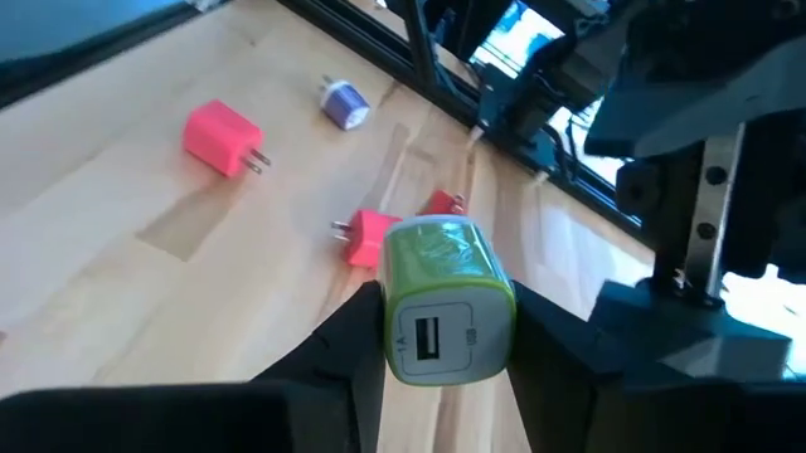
In the depth comparison of the lavender plug at pixel 340,102 and the pale green USB charger block, the closer one is the pale green USB charger block.
For the pale green USB charger block, the width is 1 inch.
The physical width of the lavender plug at pixel 340,102 comes out to 2 inches.
From where the picture was taken, the pink plug at pixel 222,136 is about 11 inches away.
